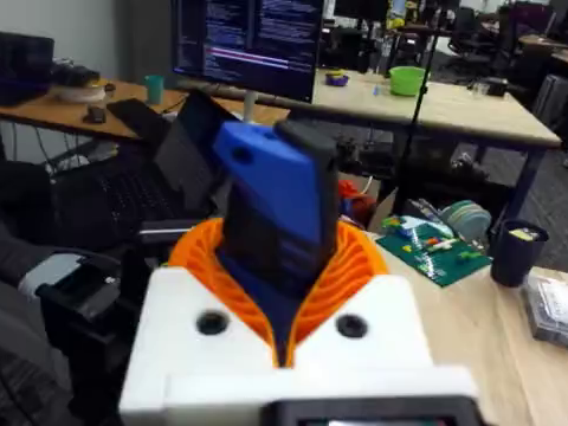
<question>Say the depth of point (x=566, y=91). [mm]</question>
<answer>Around 4322 millimeters</answer>
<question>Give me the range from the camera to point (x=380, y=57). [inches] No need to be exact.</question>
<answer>Around 145 inches</answer>
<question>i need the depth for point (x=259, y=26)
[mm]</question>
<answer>Around 1348 millimeters</answer>
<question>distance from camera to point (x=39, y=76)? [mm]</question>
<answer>Around 1745 millimeters</answer>
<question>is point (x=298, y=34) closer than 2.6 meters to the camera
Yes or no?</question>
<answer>Yes</answer>
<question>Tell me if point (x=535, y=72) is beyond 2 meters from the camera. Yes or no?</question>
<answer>Yes</answer>
